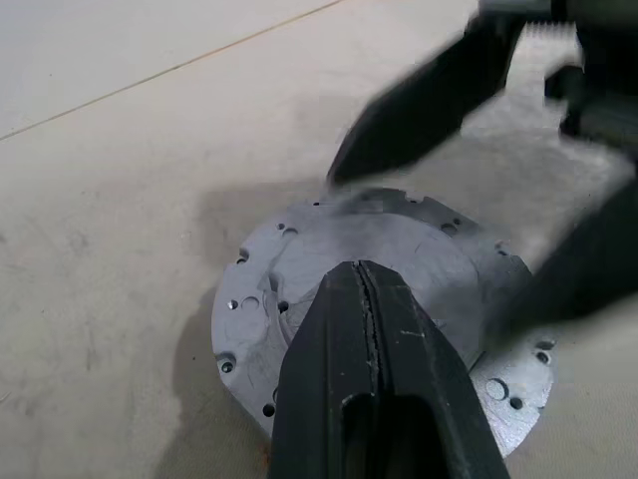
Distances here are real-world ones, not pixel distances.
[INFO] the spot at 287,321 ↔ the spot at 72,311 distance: 9.3 cm
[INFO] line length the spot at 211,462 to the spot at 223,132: 16.3 cm
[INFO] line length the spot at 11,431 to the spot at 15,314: 4.5 cm
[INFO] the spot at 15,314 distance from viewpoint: 14.4 cm
